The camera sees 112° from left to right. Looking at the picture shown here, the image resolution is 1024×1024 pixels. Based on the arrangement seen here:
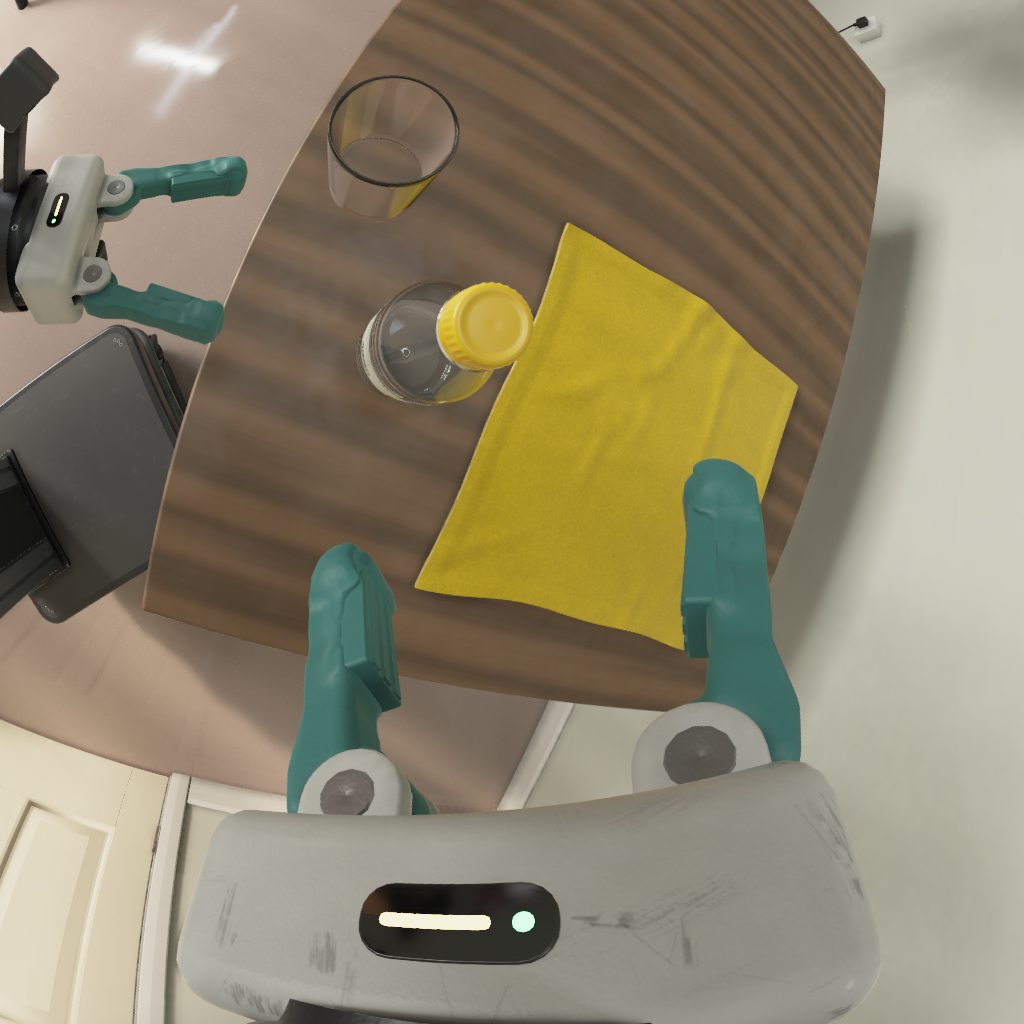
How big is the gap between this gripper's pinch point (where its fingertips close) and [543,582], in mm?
336

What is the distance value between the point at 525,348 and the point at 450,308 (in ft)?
0.098

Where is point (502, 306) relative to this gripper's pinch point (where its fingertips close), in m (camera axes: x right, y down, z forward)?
(-0.007, -0.077, 0.049)

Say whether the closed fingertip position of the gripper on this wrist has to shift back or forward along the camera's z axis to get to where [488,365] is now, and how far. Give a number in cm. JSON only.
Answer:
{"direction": "forward", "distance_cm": 5.3}

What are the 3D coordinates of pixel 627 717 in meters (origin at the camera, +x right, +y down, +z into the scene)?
(0.277, 0.493, 1.169)

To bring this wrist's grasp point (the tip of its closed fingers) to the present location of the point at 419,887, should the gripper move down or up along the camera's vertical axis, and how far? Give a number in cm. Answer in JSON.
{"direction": "down", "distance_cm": 2.8}

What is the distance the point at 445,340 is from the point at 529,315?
0.102 ft

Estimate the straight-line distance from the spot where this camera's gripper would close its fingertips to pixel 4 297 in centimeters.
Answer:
24.8

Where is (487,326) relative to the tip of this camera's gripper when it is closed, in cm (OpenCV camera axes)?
(-1.2, -7.0, 4.9)

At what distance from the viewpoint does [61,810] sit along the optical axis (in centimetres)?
75.1

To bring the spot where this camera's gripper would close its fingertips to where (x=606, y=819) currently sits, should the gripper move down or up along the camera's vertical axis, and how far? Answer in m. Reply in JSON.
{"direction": "down", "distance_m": 0.022}

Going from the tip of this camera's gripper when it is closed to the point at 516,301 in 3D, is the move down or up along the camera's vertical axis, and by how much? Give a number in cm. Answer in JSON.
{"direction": "up", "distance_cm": 8.0}

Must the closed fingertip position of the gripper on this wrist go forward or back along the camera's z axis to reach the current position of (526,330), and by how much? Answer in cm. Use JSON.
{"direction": "forward", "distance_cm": 5.4}

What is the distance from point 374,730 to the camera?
91mm

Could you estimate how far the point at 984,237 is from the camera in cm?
60.1

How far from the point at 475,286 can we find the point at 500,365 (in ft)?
0.096

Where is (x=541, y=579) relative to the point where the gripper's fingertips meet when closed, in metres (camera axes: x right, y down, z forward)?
(0.022, 0.052, 0.329)

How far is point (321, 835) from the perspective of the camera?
0.047m

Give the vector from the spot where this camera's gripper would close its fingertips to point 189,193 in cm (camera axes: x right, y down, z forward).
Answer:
(-16.6, -16.7, 7.1)

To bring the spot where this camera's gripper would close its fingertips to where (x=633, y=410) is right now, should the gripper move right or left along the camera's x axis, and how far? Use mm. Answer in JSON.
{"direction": "right", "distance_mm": 103}
